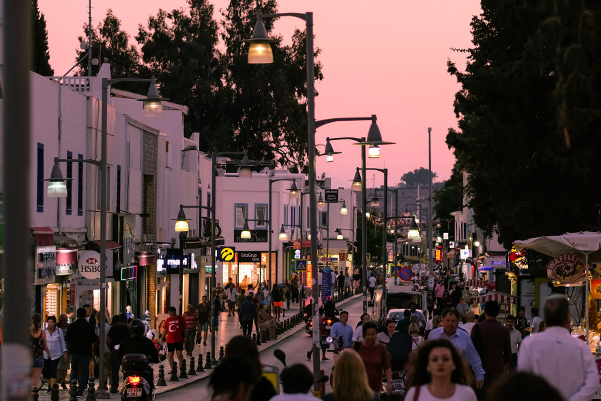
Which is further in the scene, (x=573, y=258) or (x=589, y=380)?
(x=573, y=258)

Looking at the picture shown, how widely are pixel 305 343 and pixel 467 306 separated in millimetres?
7889

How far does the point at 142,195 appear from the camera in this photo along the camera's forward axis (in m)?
53.1

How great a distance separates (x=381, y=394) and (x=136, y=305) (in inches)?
1326

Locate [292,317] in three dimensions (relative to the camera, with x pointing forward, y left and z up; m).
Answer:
(61.74, 0.35, -5.59)

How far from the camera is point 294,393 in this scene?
8698mm

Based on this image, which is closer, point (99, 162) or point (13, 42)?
point (13, 42)

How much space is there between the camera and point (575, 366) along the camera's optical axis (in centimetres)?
946

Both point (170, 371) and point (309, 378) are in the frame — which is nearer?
point (309, 378)

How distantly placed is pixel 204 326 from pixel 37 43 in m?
21.6

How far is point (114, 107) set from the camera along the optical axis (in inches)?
1971

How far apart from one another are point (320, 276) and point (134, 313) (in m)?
25.2

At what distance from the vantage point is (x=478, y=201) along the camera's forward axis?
44.1 m

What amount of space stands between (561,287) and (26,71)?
34.9m

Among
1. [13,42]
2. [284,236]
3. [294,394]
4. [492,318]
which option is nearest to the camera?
[13,42]

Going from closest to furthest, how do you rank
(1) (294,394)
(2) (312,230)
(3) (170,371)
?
(1) (294,394) → (2) (312,230) → (3) (170,371)

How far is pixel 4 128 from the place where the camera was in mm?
6466

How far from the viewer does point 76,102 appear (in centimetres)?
4186

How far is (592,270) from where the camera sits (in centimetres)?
3305

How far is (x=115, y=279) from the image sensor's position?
142 feet

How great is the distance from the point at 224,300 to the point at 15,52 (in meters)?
62.3

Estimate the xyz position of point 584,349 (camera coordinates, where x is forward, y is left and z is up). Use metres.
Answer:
(9.59, -2.13, -1.12)

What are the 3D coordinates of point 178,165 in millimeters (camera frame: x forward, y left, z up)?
(62489, 5920, 1692)
